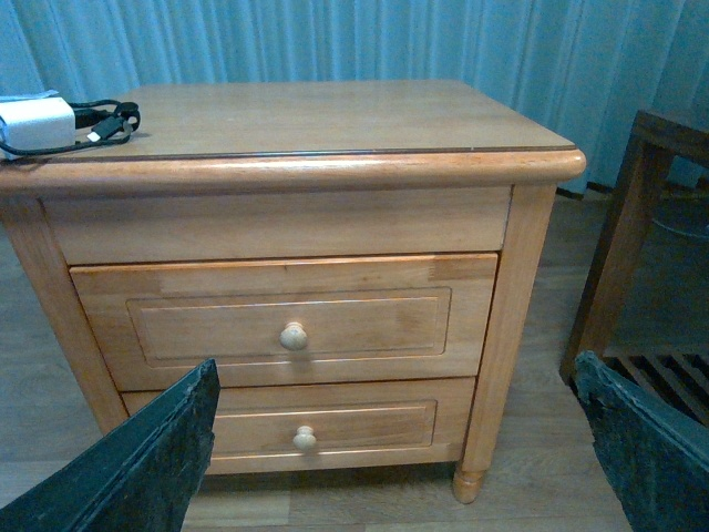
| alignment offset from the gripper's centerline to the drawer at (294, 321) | 2.6 in to the left / 7.0 in down |
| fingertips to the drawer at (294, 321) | 12.5 in |
